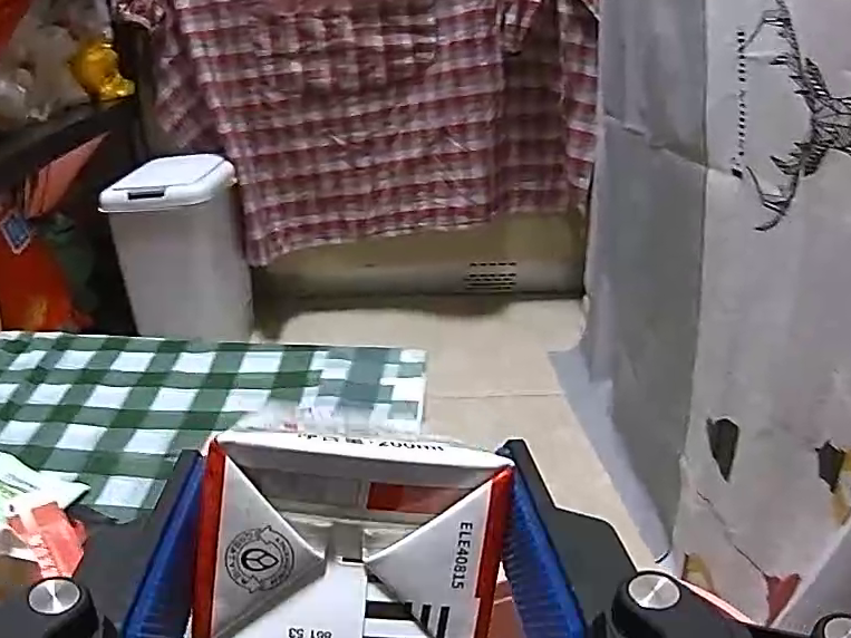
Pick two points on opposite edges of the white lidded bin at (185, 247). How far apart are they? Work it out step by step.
Actual size ≈ 20.4 cm
Edges: (120, 262), (240, 243)
Size in pixels = √((240 − 120)² + (262 − 243)²) = 121 px
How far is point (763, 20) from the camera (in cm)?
40.4
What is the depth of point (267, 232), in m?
1.20
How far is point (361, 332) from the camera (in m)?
1.28
